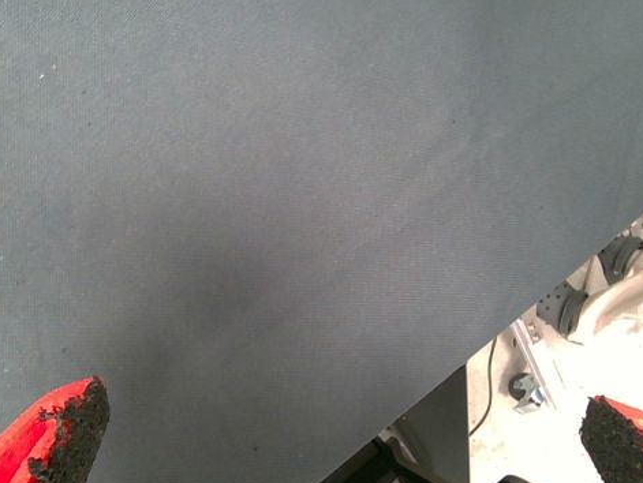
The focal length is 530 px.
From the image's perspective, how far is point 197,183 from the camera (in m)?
0.167

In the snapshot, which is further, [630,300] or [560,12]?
[630,300]

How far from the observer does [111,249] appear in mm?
157

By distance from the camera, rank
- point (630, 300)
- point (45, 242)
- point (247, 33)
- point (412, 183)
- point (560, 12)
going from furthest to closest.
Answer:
point (630, 300), point (560, 12), point (412, 183), point (247, 33), point (45, 242)

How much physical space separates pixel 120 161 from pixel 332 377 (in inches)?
4.00

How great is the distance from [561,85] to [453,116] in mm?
55

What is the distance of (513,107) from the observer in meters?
0.214

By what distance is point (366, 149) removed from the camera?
19.0cm

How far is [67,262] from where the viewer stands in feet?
0.500

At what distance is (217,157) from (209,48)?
0.033 metres

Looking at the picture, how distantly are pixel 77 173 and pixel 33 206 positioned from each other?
0.015m

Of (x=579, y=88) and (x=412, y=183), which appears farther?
(x=579, y=88)

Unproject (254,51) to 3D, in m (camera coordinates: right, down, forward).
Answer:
(-0.022, -0.060, 0.172)

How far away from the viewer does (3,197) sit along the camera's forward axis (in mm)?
145

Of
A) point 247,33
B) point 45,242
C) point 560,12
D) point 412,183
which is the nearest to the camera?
point 45,242

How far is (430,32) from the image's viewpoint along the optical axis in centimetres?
19.8

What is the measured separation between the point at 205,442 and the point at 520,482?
395mm

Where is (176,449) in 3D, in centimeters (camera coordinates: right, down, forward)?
(-4.7, 6.8, 16.7)

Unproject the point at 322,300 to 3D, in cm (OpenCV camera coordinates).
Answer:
(0.0, 2.1, 18.6)

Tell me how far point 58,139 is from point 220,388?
3.59 inches

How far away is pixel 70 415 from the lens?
3.20 inches

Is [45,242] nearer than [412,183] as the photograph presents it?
Yes

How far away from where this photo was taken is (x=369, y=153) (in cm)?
19.0
